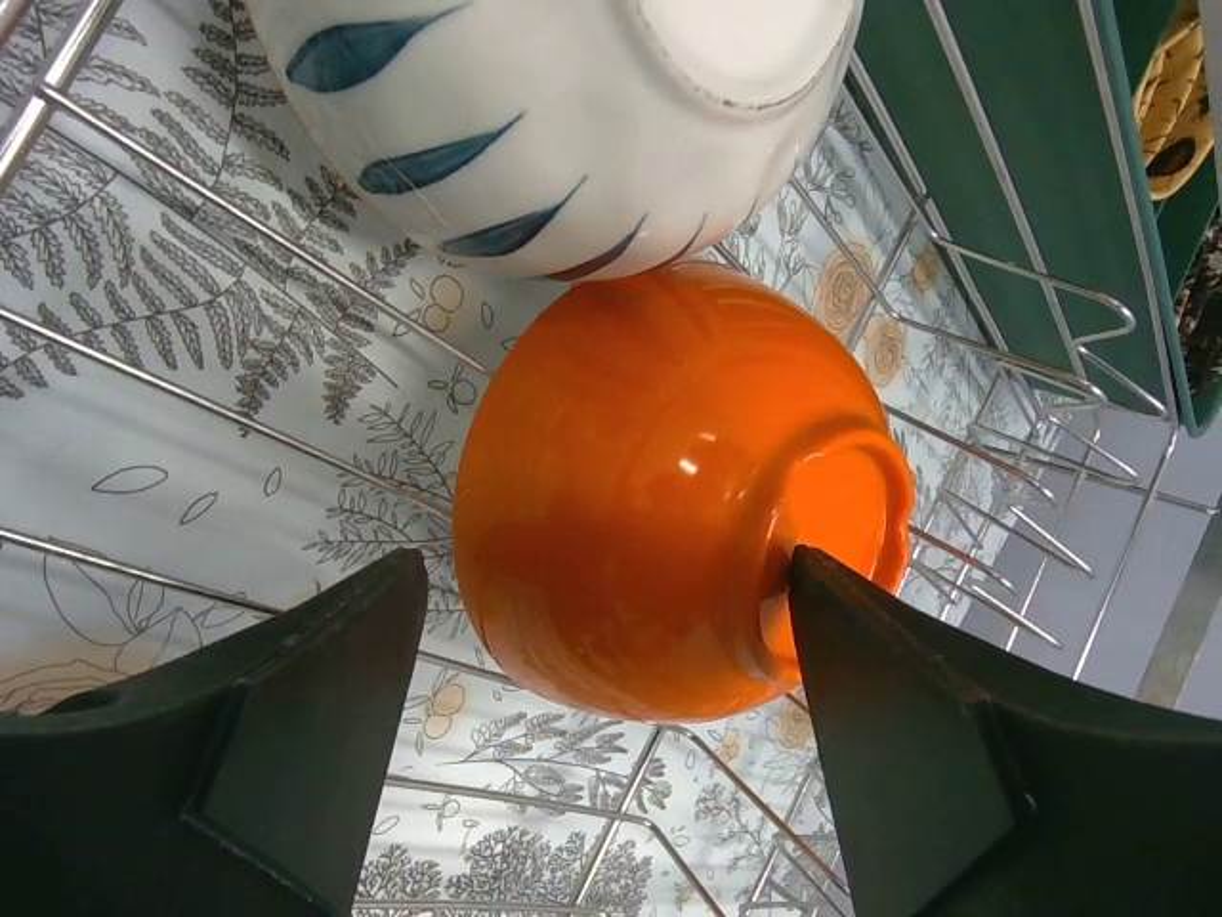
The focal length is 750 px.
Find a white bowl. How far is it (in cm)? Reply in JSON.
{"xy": [537, 138], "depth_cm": 10.4}
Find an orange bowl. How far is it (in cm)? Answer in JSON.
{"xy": [676, 428], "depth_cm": 13.4}
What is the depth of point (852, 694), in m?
0.11
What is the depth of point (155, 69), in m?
0.13
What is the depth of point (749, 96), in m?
0.11
